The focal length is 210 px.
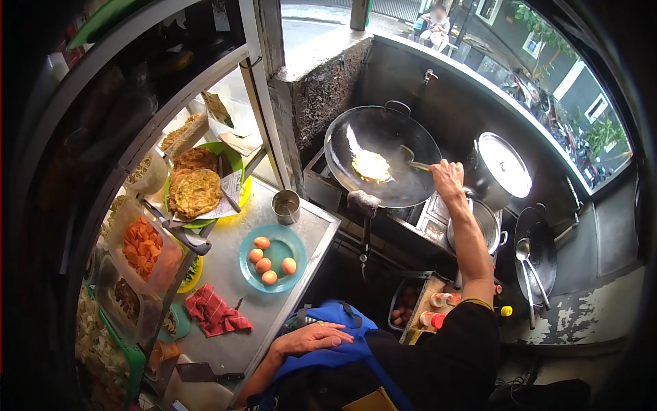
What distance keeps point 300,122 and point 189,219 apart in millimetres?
469

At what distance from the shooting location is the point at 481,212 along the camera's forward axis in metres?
0.677

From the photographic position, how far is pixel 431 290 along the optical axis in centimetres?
69.3

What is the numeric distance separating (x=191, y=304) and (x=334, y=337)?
0.520m

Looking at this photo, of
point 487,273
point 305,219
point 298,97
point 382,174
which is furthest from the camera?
point 382,174

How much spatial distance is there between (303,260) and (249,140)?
0.390 meters

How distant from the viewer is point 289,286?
0.617 m

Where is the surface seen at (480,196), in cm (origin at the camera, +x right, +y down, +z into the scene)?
(60.1, -6.1, 69.6)

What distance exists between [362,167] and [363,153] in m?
0.066

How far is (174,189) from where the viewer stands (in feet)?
1.231

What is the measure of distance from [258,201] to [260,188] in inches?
1.93

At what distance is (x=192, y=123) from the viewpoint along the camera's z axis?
42.4 cm

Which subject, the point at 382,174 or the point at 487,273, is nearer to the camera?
the point at 487,273

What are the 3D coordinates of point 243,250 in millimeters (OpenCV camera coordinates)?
(-287, 125, 637)

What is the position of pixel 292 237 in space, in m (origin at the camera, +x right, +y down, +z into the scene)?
(-0.127, 0.082, 0.678)

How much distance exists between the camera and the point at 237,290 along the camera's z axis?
62.3 centimetres

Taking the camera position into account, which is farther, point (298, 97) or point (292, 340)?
point (298, 97)

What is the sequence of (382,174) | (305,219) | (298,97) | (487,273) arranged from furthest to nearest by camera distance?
1. (382,174)
2. (305,219)
3. (298,97)
4. (487,273)

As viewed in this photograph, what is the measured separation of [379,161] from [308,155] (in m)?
0.300

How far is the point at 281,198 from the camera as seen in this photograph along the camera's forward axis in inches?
27.06

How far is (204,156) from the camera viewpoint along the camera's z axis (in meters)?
0.433

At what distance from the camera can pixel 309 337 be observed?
14.67 inches
